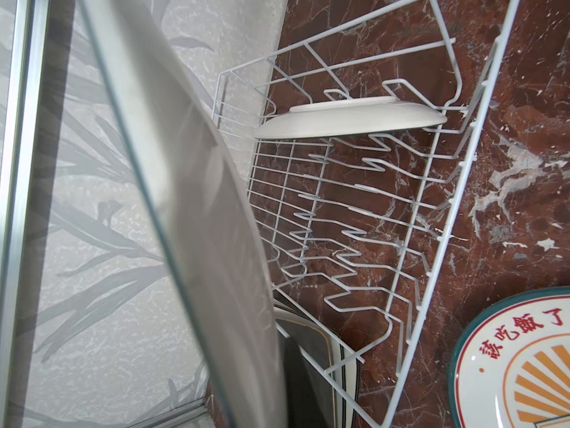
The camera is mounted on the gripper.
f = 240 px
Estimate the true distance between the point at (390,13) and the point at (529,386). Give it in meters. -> around 0.428 m
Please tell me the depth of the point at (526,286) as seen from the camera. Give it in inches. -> around 8.8 in
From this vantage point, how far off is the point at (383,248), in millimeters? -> around 320 mm
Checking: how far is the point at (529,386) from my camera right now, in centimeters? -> around 20.6 cm
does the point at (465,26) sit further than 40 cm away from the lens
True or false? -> false
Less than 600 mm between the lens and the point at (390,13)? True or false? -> true
